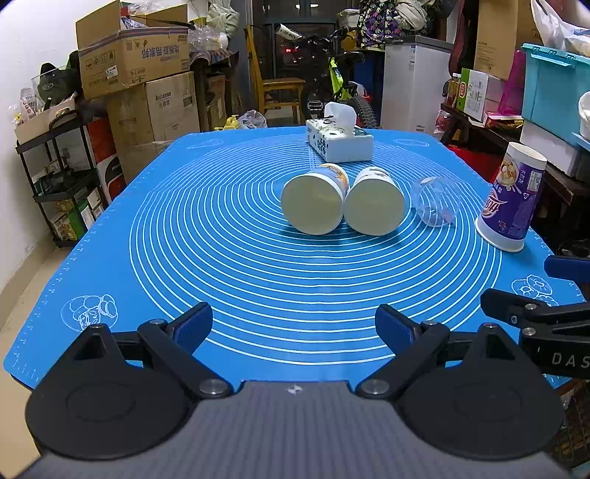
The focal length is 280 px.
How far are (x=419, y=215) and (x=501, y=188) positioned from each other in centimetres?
11.5

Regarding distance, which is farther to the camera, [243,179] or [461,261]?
[243,179]

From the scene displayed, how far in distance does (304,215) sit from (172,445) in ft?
0.869

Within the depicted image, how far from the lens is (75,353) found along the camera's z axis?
0.063 meters

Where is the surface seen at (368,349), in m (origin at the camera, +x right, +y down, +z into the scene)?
(0.054, 0.081, 0.191)

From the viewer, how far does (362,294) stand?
23.5cm

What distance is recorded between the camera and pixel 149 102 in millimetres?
831

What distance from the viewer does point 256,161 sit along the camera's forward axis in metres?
0.477

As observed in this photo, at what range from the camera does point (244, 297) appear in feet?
0.772

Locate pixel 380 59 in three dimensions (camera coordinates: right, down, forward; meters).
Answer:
(0.638, -1.379, 1.679)

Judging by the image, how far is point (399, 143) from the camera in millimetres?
563

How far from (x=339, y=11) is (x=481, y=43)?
2.279 m

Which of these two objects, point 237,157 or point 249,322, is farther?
point 237,157

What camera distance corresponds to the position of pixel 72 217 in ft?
2.851

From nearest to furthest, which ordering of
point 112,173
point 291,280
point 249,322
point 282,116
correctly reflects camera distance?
point 249,322 < point 291,280 < point 112,173 < point 282,116

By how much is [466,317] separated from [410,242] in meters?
0.112

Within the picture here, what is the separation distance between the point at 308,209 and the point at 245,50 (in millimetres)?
2115

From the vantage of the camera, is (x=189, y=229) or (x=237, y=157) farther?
(x=237, y=157)

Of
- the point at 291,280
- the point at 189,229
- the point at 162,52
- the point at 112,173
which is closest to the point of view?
the point at 291,280

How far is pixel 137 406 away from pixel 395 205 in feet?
0.918

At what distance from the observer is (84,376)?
0.050 m

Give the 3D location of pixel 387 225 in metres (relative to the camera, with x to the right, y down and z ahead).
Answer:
(0.099, -0.017, 0.289)

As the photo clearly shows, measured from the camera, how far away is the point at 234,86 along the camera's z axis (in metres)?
1.782
